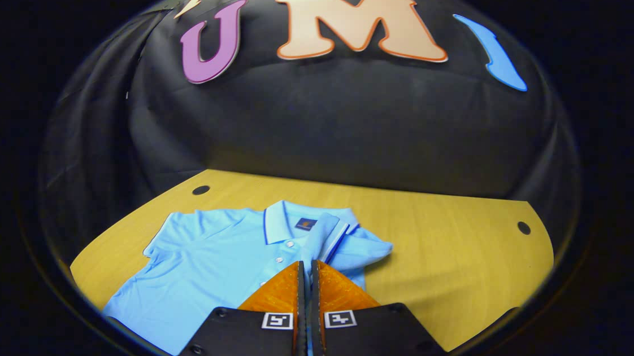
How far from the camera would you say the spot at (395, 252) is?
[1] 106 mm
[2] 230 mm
2
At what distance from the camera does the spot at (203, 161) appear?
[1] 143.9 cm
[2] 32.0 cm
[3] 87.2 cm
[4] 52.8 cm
4
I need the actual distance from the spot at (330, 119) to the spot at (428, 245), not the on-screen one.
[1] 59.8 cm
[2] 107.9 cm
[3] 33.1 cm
3
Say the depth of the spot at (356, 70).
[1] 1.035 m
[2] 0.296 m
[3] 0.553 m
2
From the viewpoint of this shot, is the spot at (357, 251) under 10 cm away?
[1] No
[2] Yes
1
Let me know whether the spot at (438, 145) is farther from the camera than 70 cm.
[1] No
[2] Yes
1
